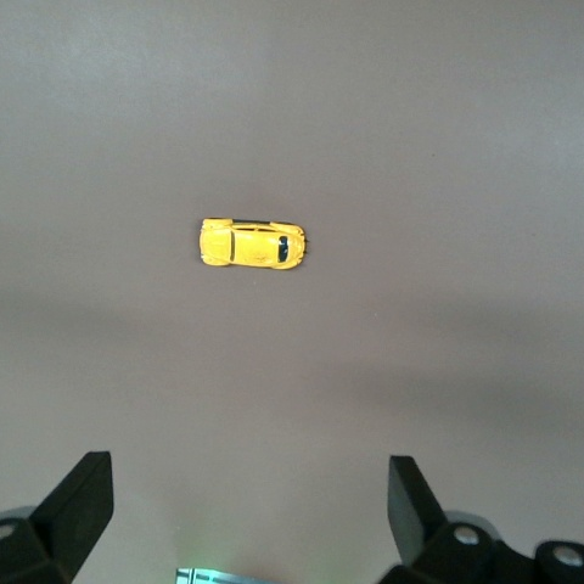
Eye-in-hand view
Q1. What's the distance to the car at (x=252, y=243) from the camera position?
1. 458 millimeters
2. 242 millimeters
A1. 1

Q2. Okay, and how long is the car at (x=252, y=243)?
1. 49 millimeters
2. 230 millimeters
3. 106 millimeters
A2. 3

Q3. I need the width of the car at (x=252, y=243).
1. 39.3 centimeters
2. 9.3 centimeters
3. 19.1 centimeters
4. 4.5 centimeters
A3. 4

